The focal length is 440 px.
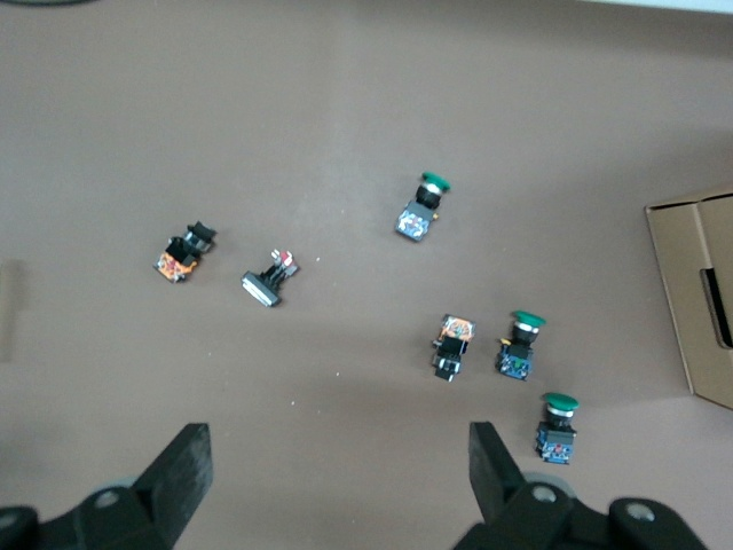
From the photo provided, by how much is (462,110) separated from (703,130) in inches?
11.70

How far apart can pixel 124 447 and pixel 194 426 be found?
52.0 cm

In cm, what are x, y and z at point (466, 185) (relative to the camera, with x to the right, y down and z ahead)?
(12.0, -11.3, 54.5)

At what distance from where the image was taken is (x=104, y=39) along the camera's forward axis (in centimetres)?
54.8

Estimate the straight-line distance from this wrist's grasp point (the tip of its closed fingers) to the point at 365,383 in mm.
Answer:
398

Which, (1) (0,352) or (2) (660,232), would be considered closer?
(2) (660,232)

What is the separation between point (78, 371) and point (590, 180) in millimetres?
688

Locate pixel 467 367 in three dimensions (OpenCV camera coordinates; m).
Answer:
(0.123, 0.113, 0.552)

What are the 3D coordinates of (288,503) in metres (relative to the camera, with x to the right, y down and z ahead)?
(-0.104, 0.289, 0.562)

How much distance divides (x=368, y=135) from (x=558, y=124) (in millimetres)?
234

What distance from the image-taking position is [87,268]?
0.56 m

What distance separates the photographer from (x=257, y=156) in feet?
1.80

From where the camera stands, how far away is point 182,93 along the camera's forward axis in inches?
21.58

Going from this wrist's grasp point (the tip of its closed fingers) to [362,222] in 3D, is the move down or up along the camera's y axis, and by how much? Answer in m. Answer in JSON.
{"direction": "up", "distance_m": 0.126}

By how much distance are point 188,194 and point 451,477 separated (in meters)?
0.48

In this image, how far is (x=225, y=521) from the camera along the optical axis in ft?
1.85

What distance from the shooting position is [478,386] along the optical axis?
1.812 feet

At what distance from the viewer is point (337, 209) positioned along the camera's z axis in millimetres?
549

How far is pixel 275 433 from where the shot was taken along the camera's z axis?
55.9 cm

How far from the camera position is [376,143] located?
1.790 ft

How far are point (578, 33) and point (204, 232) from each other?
0.52 meters

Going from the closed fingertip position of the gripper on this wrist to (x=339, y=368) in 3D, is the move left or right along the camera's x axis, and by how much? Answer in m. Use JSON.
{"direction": "left", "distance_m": 0.026}

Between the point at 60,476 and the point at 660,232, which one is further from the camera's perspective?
the point at 60,476

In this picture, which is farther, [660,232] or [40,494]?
[40,494]

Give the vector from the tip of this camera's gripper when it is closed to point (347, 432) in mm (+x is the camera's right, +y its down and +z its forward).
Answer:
(-17, 136, 394)
